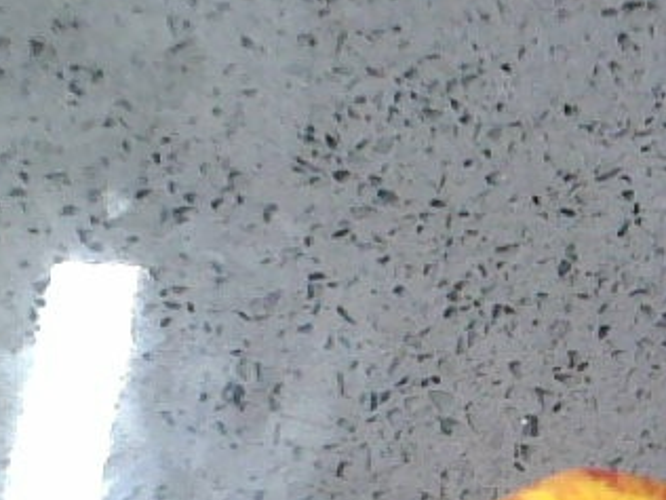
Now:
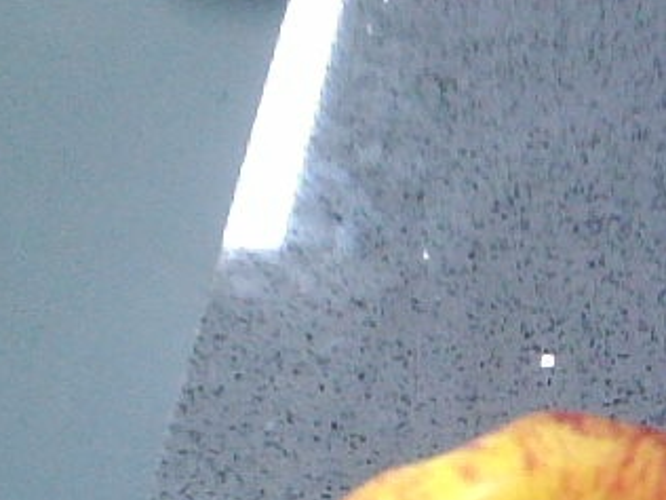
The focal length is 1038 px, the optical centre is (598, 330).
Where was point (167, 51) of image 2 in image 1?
out of view
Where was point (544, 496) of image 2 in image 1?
moved
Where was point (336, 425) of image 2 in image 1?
[37, 42]
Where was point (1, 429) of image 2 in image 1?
out of view
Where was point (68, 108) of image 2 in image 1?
out of view
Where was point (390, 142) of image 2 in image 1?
out of view
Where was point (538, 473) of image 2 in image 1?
moved
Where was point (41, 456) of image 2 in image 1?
out of view
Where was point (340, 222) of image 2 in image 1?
out of view
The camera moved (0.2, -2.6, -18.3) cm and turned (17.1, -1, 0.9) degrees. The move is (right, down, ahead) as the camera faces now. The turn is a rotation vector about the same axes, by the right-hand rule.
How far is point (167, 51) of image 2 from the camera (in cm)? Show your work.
Same point in image 1: out of view, so can't triangulate
Estimated depth ~ 171.8 cm
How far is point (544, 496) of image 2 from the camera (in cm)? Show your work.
Same point in image 1: it moved, so can't triangulate
Estimated depth ~ 8.7 cm
